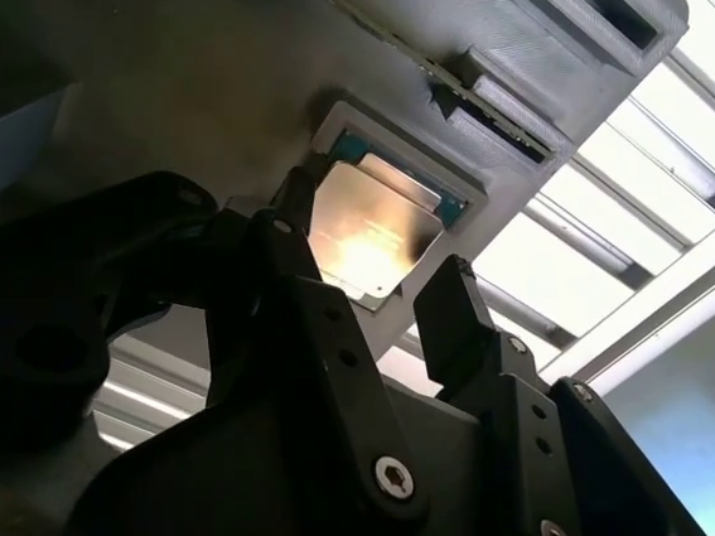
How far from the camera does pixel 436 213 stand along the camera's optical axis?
16.0 cm

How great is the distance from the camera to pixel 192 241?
10.4 centimetres

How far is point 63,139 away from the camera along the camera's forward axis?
0.159 metres

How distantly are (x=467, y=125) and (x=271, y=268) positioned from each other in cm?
6.8

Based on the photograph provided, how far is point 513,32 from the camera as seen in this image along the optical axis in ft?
0.461

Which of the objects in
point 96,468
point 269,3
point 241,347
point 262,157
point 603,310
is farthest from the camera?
point 603,310

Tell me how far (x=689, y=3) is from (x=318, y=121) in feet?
0.376

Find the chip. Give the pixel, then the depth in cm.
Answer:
(368, 238), 16.3 cm

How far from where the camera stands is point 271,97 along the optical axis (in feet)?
0.498

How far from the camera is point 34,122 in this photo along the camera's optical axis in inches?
5.54

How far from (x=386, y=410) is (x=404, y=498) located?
0.048 feet

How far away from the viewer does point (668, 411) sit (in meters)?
1.528

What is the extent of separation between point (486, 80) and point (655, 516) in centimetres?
10.1

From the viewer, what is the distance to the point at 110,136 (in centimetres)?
15.8

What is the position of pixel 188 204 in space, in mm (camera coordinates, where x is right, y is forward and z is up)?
(-36, 106, 14)

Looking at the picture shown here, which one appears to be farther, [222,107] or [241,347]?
[222,107]

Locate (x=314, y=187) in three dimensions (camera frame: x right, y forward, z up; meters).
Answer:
(-0.012, 0.142, 0.023)

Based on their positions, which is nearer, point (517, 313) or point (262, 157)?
point (262, 157)
